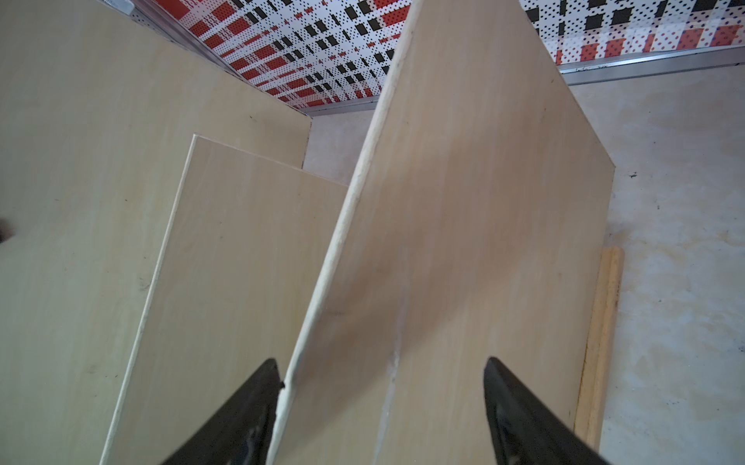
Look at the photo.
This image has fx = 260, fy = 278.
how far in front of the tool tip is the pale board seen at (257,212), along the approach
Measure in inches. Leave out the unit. 7.3
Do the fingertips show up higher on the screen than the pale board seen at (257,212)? no
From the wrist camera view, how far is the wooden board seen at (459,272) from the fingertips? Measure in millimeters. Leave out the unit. 79
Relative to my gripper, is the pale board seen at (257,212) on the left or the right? left
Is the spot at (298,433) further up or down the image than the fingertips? down
